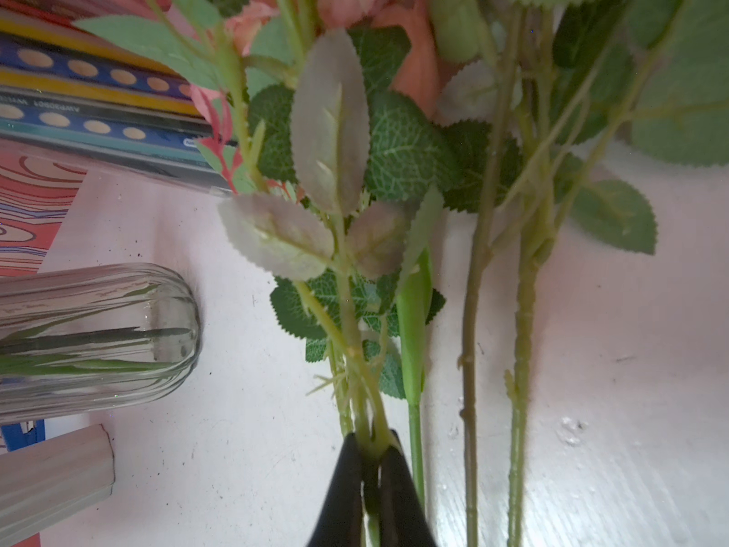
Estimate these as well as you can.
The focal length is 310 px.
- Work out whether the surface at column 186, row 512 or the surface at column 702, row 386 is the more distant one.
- The surface at column 186, row 512.
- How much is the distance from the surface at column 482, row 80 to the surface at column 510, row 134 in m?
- ~0.020 m.
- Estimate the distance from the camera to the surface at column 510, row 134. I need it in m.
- ~0.097 m.
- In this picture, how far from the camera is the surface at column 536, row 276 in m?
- ~0.115 m.
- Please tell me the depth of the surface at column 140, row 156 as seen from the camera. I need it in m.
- ~0.172 m.
